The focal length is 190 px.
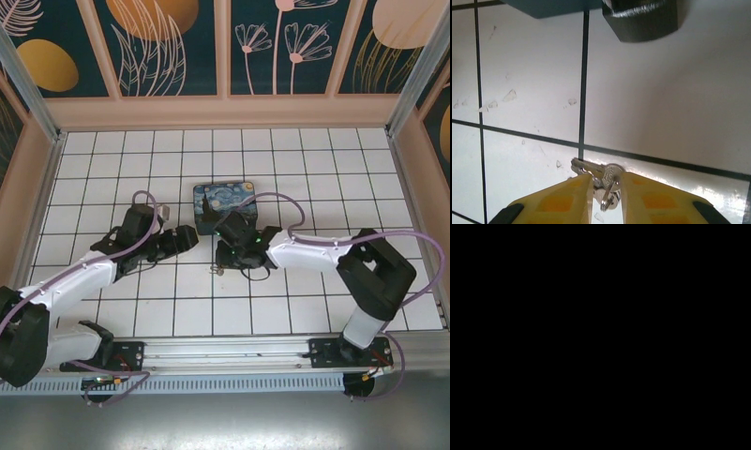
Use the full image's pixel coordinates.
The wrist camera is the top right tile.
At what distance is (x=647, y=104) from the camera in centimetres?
11.2

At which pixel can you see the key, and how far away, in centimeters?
(604,177), 12.7 centimeters

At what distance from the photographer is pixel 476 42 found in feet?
0.52

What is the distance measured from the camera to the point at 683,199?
0.209 ft

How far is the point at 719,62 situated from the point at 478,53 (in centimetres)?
17.5

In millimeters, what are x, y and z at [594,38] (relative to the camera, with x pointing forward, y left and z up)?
(120, 4, 46)

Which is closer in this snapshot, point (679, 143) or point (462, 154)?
point (679, 143)

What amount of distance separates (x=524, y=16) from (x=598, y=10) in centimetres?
5.7

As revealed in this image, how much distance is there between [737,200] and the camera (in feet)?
0.33

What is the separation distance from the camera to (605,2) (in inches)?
3.22

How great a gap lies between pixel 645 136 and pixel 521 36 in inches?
4.44

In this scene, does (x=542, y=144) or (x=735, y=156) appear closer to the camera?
(x=735, y=156)

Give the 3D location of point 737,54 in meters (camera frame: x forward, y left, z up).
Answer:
(0.093, -0.067, 0.028)

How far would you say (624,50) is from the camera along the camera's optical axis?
0.11 metres

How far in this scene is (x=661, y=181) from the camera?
0.12 m

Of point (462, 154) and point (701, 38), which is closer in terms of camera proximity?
point (701, 38)

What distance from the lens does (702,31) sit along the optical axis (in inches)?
3.83

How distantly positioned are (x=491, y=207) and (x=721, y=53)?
0.22 metres
